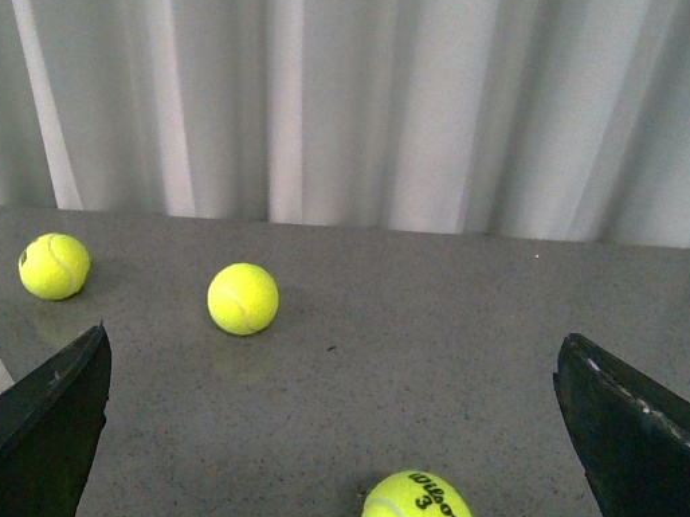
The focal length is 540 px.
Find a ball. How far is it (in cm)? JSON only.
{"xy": [418, 510], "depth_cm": 30.9}
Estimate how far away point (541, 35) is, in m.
0.603
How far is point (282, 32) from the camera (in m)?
0.600
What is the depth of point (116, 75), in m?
0.681
